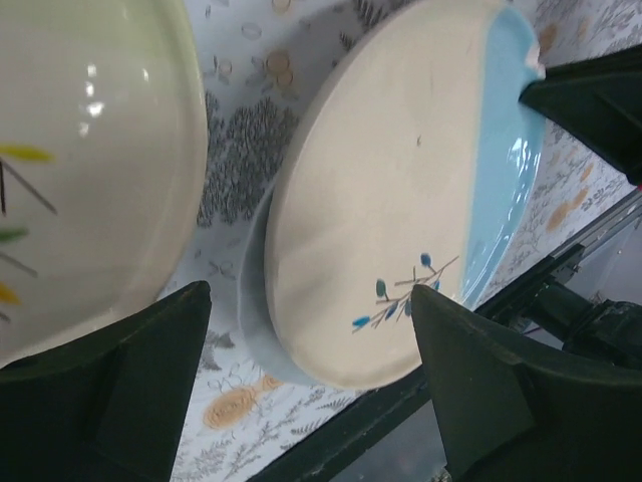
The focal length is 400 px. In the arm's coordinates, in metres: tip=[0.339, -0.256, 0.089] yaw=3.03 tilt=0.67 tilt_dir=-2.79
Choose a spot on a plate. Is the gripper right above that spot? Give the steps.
Plate: at (103, 138)
Where the gripper would land: (287, 270)
Error right in the picture: about -0.050 m
Error up in the picture: about 0.061 m
Picture right, in the arm's axes = (cos(yaw), sin(yaw)) = (cos(3.03), sin(3.03)) = (-0.994, 0.111)
Picture up, in the arm's axes = (-sin(yaw), cos(yaw)) = (-0.111, -0.994)
Move = error right * picture right + error up * picture up = -0.050 * (-0.994, 0.111) + 0.061 * (-0.111, -0.994) = (0.043, -0.066) m
Target = tip + move = (0.339, -0.256) + (0.043, -0.066) = (0.382, -0.322) m
Distance to move = sqrt(0.043^2 + (-0.066)^2) = 0.079 m
Lined up (within 0.02 m)? 0.079 >= 0.02, so no
